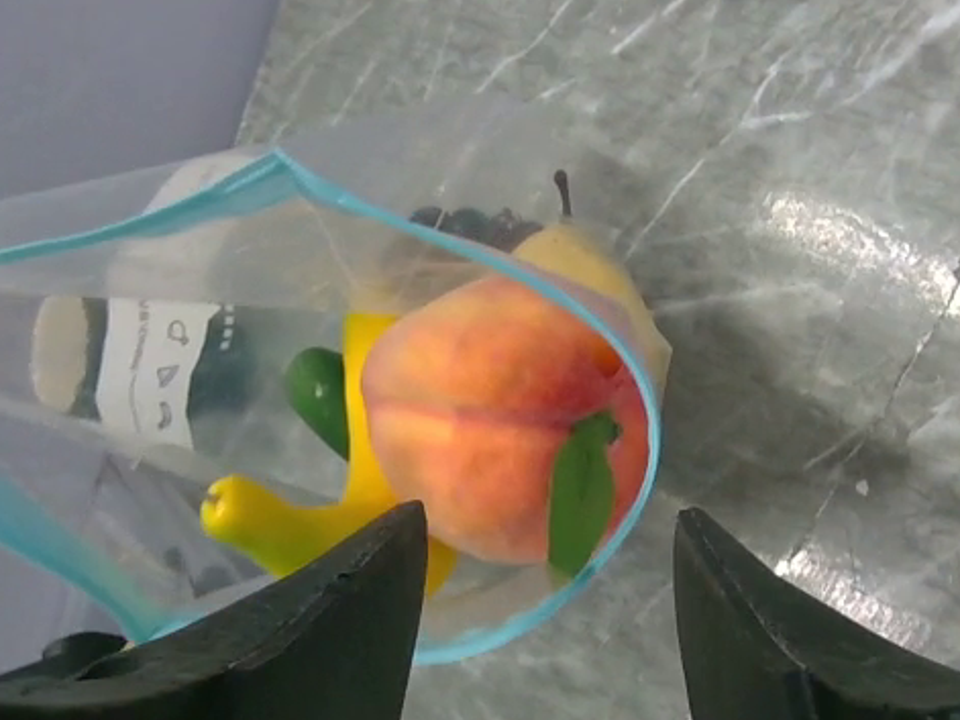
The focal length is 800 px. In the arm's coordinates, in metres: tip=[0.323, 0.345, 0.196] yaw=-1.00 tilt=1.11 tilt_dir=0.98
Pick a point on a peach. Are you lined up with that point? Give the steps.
Peach: pixel (477, 439)
Going straight down, the gripper lands at: (881, 510)
Error right in the image ~ -0.036 m
Error up in the image ~ 0.018 m
Image right, in the arm's axes = (cos(yaw), sin(yaw)) = (cos(-1.00), sin(-1.00)) = (0.540, -0.841)
Image up, in the arm's axes = (-sin(yaw), cos(yaw)) = (0.841, 0.540)
Move = error right * image right + error up * image up = -0.036 * (0.540, -0.841) + 0.018 * (0.841, 0.540) = (-0.004, 0.040) m
New position = tip + move = (0.323, 0.345) + (-0.004, 0.040) = (0.319, 0.385) m
Length of the move = sqrt((-0.004)**2 + 0.040**2) = 0.040 m
Lined up (within 0.02 m)? 0.040 >= 0.02, so no
